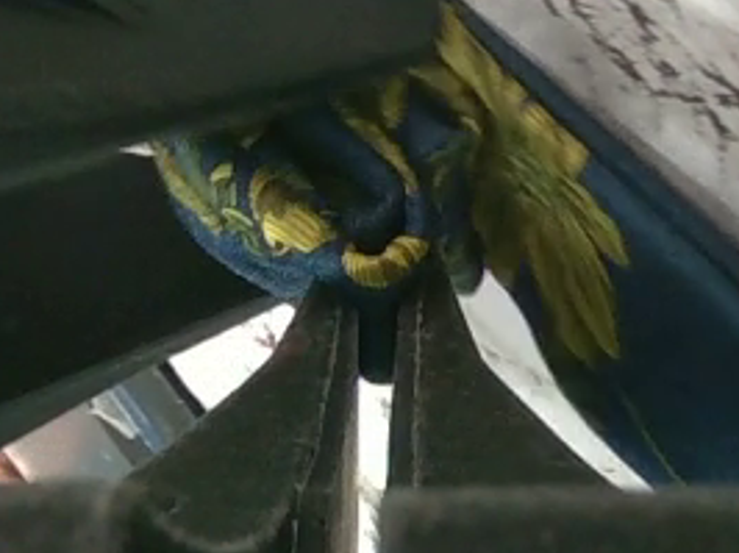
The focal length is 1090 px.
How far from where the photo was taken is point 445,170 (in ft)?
0.449

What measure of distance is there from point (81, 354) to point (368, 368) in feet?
0.266

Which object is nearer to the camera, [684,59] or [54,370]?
[684,59]

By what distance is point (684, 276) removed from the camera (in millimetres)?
127

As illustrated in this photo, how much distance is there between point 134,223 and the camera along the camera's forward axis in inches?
7.34

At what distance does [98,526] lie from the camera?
3.8 cm

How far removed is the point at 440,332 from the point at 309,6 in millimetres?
41

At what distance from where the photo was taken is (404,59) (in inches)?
5.15

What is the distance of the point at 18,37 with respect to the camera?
0.115 m

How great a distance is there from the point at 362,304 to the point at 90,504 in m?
0.093

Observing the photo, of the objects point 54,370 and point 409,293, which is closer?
point 409,293

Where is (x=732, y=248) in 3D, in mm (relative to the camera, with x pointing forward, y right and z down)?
(123, 41, -3)

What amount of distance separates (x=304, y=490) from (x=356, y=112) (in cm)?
7.0

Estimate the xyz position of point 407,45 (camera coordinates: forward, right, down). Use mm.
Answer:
(130, 5, -28)

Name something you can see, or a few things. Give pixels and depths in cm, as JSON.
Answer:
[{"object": "coil", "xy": [348, 204], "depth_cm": 13.4}]

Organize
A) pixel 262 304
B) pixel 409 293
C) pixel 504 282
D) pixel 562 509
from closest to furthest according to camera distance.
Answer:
pixel 562 509
pixel 409 293
pixel 504 282
pixel 262 304

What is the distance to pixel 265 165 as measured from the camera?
5.37 inches

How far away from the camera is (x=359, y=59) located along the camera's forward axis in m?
0.126
